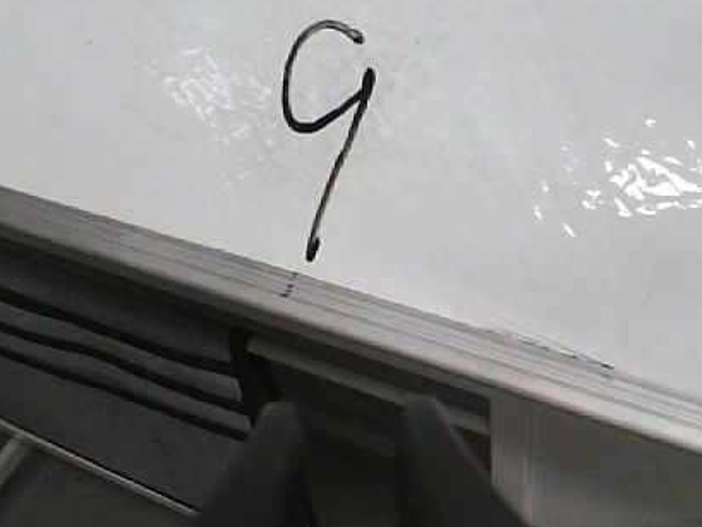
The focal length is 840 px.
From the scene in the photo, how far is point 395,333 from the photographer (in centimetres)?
33.7

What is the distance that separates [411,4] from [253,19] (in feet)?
0.231

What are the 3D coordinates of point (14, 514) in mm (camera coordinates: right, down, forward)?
(-487, 362, 1239)

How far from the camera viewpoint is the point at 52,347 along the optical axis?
0.603m

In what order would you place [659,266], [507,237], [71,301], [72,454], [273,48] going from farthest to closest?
[72,454], [71,301], [273,48], [507,237], [659,266]

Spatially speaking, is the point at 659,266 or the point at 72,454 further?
the point at 72,454

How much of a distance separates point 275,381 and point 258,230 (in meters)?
0.183

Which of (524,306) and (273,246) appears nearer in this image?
(524,306)

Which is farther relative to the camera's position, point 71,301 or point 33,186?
point 71,301

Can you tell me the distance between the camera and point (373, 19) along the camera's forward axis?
32.5 cm

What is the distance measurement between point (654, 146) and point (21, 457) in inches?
44.61

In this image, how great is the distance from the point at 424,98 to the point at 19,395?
536 millimetres

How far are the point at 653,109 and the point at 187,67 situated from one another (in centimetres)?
19.4

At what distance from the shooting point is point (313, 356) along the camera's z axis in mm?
471

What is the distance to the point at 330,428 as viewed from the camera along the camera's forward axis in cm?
53.2

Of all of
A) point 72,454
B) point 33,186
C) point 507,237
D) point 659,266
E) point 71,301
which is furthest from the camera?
point 72,454

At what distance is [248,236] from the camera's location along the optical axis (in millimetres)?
364

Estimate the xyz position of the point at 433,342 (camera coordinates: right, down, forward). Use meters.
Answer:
(0.032, 0.031, 0.331)

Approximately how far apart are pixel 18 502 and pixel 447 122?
1132 mm

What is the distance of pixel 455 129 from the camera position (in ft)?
1.044

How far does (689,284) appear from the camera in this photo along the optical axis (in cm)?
29.2

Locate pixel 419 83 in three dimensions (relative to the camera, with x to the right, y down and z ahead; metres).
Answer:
(0.026, -0.069, 0.321)

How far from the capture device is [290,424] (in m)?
0.105
